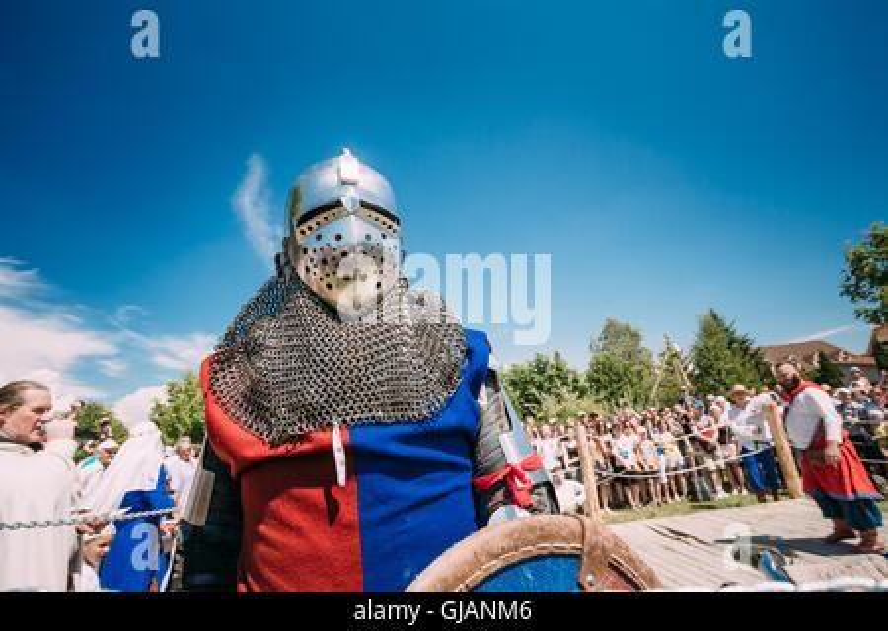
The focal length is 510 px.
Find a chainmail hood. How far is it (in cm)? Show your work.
Position in the image: (334, 361)
Opposite edges: (210, 371), (464, 351)
Size in the image = √((464 - 210)² + (371 - 351)²) = 255 px
Actual size ≈ 52.1 cm
Depth = focal length · actual size / size in the image = 510 · 52.1 / 255 = 104.2 cm
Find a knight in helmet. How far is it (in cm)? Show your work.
Position in the image: (348, 415)
Opposite edges: (332, 588), (368, 166)
Size in the image = √((368 - 332)² + (588 - 166)²) = 424 px
Actual size ≈ 81.2 cm
Depth = focal length · actual size / size in the image = 510 · 81.2 / 424 = 97.7 cm
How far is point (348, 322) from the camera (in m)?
1.106
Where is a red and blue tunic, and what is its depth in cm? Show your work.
Position in the image: (358, 511)
Opposite edges: (243, 533), (470, 454)
Size in the image = √((470 - 243)² + (533 - 454)²) = 240 px
Actual size ≈ 40.7 cm
Depth = focal length · actual size / size in the image = 510 · 40.7 / 240 = 86.5 cm
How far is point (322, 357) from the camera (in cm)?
103.7
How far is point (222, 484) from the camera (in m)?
0.994
